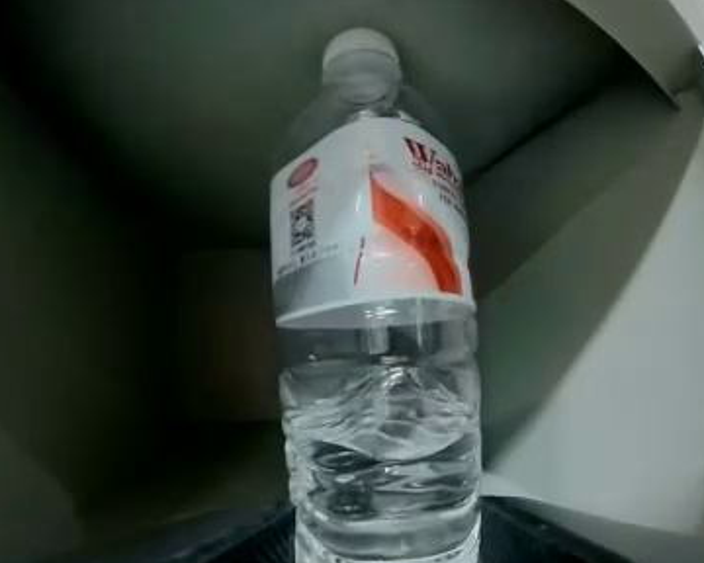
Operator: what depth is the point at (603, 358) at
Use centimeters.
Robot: Roughly 11.3 centimetres.
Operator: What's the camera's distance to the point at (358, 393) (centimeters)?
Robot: Close to 6.8 centimetres.
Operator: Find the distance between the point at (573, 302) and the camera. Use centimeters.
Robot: 13.7 centimetres from the camera.
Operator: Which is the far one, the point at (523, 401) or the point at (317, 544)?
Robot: Looks like the point at (523, 401).
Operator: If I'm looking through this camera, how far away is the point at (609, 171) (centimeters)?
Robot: 12.1 centimetres, roughly.
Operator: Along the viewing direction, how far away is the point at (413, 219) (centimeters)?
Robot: Depth: 7.4 centimetres.
